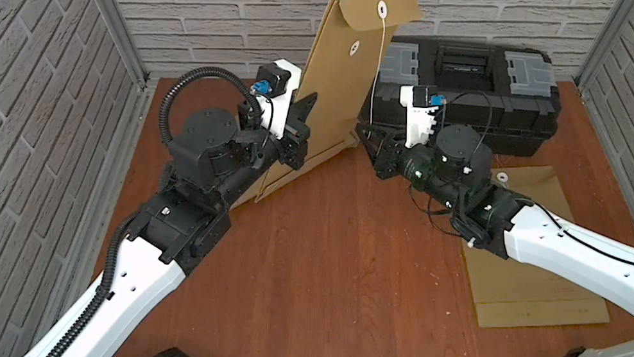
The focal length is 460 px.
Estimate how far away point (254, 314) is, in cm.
85.3
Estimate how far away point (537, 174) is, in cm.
103.5
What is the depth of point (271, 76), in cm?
51.9
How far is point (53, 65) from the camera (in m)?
0.890
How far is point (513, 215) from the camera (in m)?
0.585
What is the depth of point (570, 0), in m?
1.098
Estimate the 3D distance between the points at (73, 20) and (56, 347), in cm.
75.4
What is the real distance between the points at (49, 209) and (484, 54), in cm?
91.9
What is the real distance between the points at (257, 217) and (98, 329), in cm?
56.0
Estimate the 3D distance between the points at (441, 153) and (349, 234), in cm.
42.7
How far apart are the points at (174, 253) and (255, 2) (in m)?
0.762
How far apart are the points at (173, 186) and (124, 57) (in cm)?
77.6
